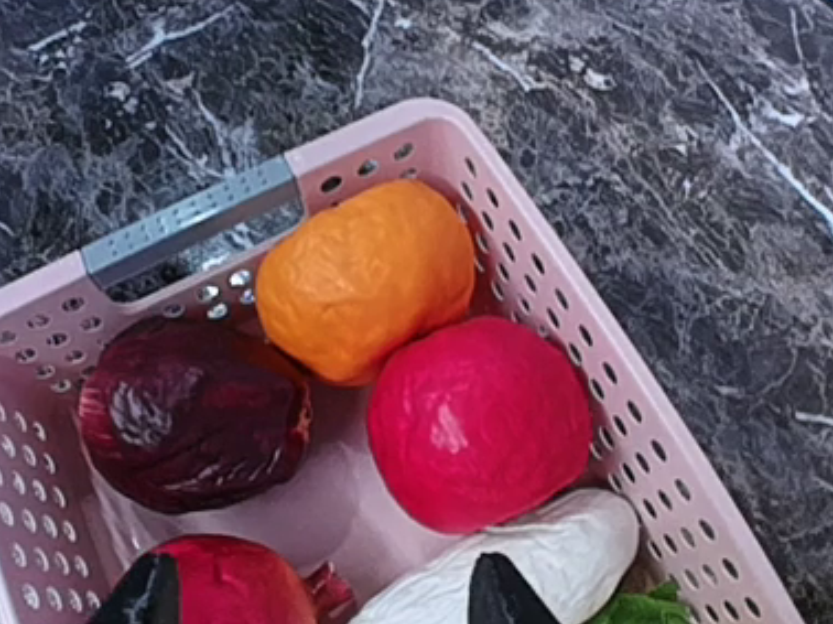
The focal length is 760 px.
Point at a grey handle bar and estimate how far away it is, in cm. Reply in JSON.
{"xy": [192, 228], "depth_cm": 25.6}
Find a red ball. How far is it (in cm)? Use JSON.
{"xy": [481, 422], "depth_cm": 21.7}
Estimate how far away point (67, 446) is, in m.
0.29
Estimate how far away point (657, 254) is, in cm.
31.7
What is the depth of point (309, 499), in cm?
28.1
